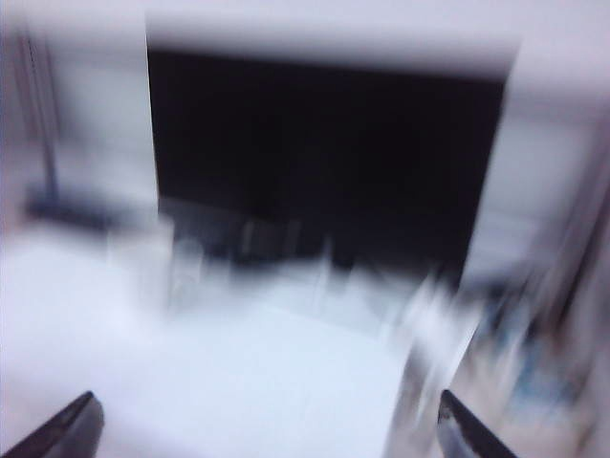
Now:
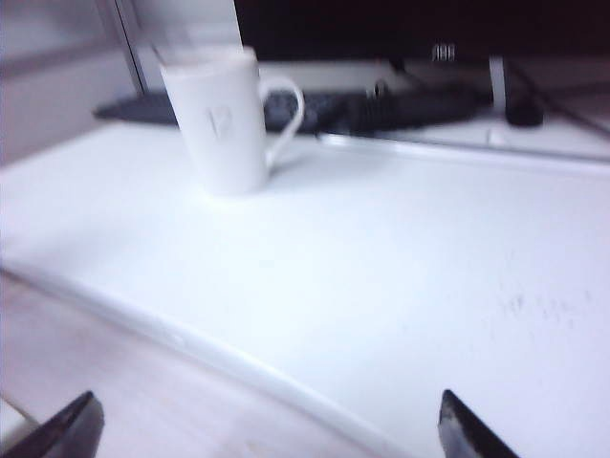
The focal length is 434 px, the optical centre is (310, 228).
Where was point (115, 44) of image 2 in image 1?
[33, 139]
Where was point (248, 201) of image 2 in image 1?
[156, 325]
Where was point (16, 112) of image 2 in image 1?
out of view
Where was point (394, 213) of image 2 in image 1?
[249, 343]
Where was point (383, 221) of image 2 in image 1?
[242, 349]
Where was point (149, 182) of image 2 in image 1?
[80, 300]
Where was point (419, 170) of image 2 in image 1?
[269, 308]
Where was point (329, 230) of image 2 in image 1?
[209, 354]
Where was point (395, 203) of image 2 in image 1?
[251, 334]
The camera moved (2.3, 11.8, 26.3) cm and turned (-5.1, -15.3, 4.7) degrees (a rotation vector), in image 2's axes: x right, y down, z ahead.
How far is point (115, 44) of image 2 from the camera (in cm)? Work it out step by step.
Same point in image 1: (33, 139)
Lens distortion: small
Corrected for the turn = (33, 139) rotated by (5.1, 15.3, -4.7) degrees = (165, 128)
Disparity in y = 128 - 44 = 84 px
Pixels from centre = 128 - 228 = -100 px
Depth = (focal length · move down - pixels from centre · move ahead) / disparity = (434 · 11.8 - (-100) · 26.3) / 84 = (5121.2 - (-2630)) / 84 = 7751.2 / 84 = 92.3 cm
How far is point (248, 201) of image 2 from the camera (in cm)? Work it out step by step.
Same point in image 1: (156, 325)
Lens distortion: small
Corrected for the turn = (156, 325) rotated by (5.1, 15.3, -4.7) degrees = (285, 288)
Disparity in y = 288 - 201 = 87 px
Pixels from centre = 288 - 228 = 60 px
Depth = (focal length · move down - pixels from centre · move ahead) / disparity = (434 · 11.8 - 60 · 26.3) / 87 = (5121.2 - 1578) / 87 = 3543.2 / 87 = 40.7 cm
